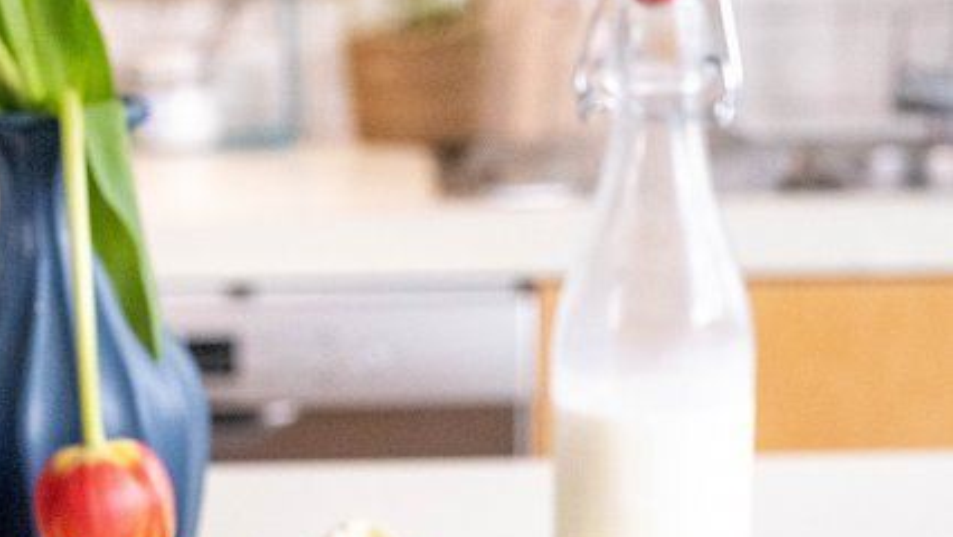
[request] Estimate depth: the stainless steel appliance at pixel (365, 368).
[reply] Around 328.3 cm.
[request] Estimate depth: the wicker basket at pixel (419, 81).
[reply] Around 389.3 cm.
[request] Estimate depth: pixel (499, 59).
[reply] Around 380.9 cm.
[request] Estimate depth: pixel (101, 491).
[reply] Around 164.4 cm.
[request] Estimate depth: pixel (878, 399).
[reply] Around 332.2 cm.
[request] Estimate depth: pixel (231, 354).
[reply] Around 328.3 cm.
